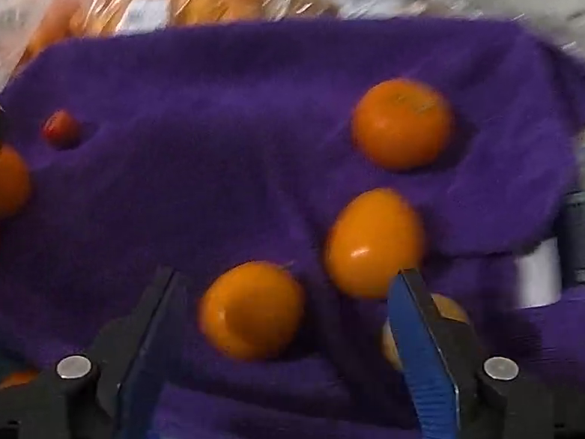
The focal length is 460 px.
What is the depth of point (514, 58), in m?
0.200
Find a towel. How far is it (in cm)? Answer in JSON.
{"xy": [249, 115], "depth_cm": 24.8}
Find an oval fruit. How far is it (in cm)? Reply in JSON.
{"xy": [372, 243], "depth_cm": 14.6}
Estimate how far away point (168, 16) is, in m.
0.321
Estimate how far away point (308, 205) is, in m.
0.193
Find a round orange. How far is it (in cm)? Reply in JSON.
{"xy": [252, 309], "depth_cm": 13.9}
